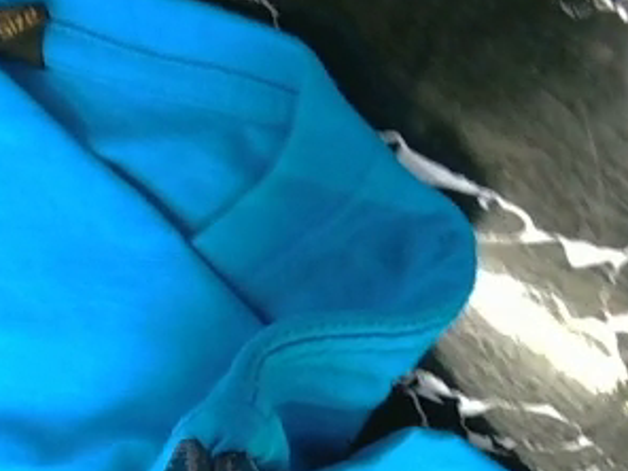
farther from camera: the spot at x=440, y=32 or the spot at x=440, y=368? the spot at x=440, y=368
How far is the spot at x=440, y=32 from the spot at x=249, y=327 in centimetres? 8.3cm
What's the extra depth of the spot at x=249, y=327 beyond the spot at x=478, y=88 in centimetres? 3.4cm
